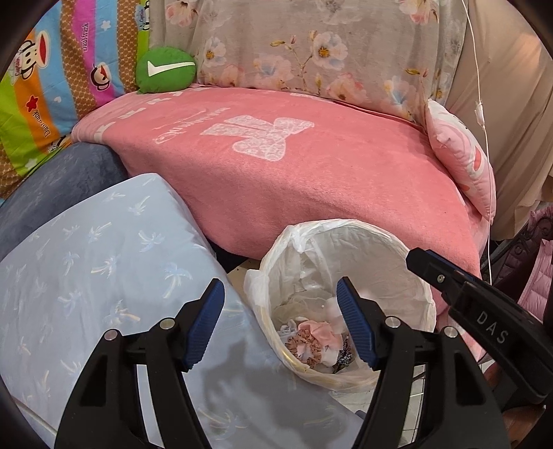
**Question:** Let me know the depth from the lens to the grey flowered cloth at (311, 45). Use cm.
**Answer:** 63.1 cm

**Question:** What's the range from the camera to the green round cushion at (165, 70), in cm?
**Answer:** 76.1 cm

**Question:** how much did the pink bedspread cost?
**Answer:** i can't tell what the bedspread cost from a photo.

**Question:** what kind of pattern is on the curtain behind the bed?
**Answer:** a flower print

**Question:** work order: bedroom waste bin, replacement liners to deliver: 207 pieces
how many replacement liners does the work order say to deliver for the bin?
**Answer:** the work order says to deliver 207 pieces.

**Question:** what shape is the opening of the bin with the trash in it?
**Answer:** the bin's opening is round.

